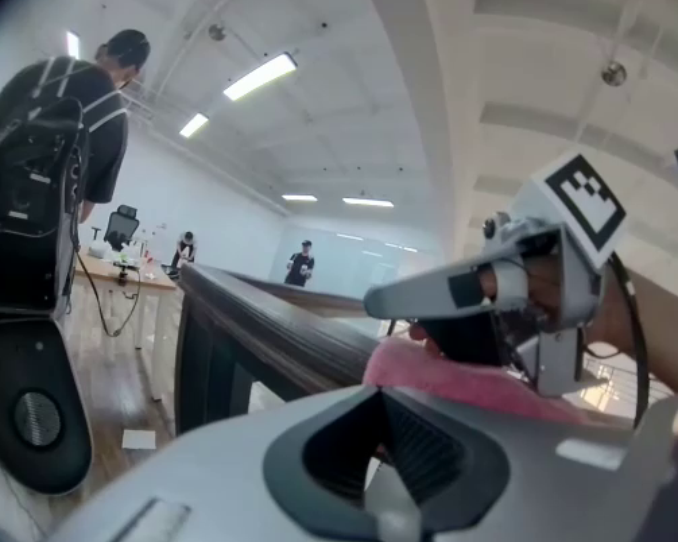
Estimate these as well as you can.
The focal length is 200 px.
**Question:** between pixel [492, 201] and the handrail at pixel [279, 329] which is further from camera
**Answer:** pixel [492, 201]

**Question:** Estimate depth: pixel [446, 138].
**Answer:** around 3.4 ft

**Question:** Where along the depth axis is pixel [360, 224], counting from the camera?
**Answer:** around 18.8 ft

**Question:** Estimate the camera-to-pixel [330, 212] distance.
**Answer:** around 20.0 ft

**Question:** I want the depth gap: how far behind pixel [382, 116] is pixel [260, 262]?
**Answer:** around 11.6 ft

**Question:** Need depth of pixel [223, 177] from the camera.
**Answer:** around 15.9 ft

